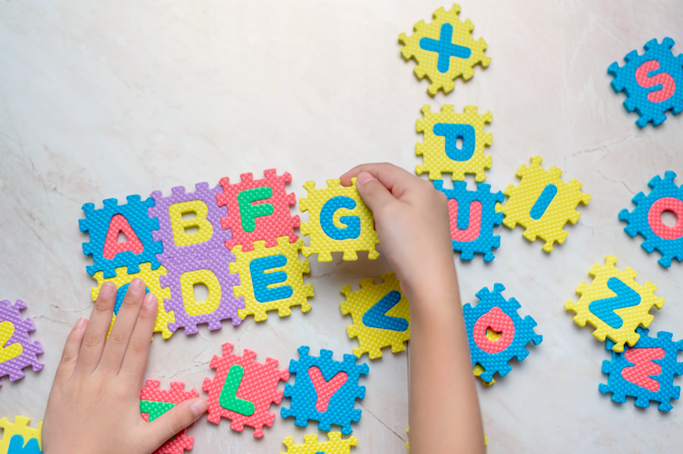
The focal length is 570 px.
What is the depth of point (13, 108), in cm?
36.9
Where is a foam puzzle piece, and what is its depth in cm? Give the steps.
Position in the image: (615, 304)
Edges: (580, 283), (648, 325)
Apparent size = sqrt((648 - 580)^2 + (325 - 283)^2) = 80 px
True size ≈ 5.2 cm
Depth = focal length * true size / apparent size = 570 * 5.2 / 80 = 37.0 cm
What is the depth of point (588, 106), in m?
0.39
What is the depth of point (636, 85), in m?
0.39
